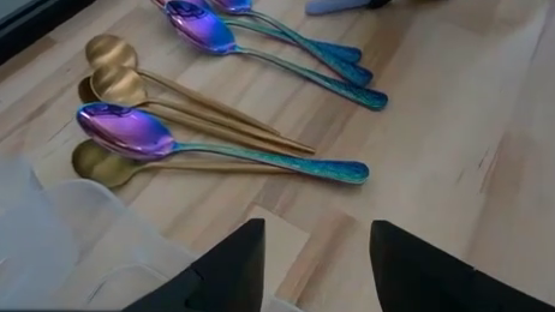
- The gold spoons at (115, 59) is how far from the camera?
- 31.8 cm
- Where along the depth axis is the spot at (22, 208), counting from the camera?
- 25.9 cm
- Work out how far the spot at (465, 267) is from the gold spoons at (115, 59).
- 31.2 cm
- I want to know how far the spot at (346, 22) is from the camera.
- 38.0 cm
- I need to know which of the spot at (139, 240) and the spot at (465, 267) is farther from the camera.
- The spot at (139, 240)
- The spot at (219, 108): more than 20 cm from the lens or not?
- Yes
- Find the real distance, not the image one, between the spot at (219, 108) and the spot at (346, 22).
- 16.2 cm
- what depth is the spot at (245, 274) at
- 7.6 cm
